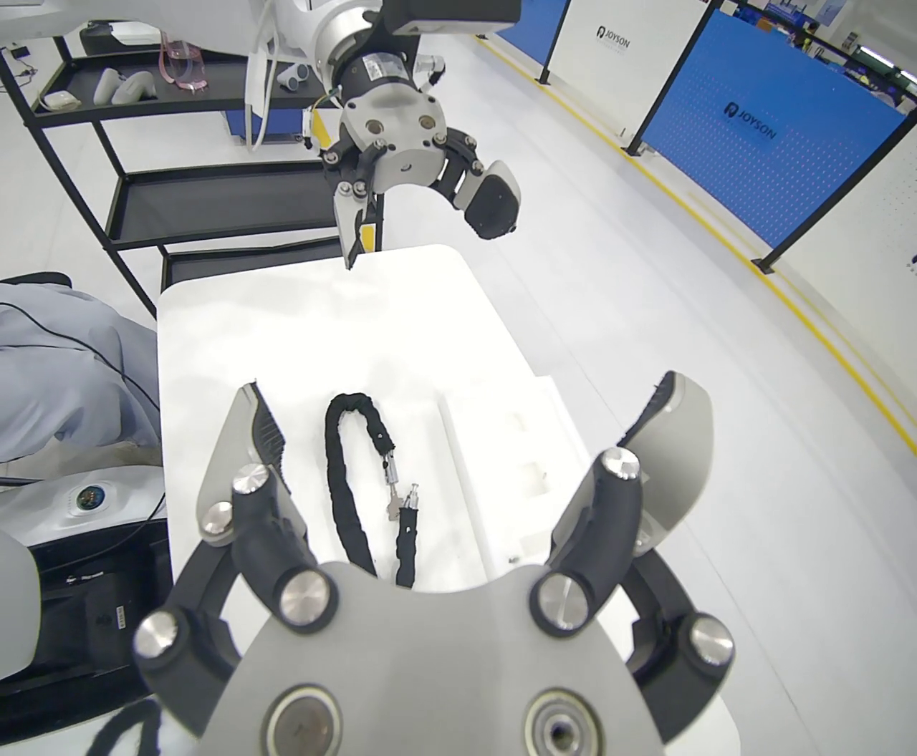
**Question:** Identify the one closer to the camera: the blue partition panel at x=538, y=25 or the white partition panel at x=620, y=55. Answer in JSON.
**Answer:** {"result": "white partition panel"}

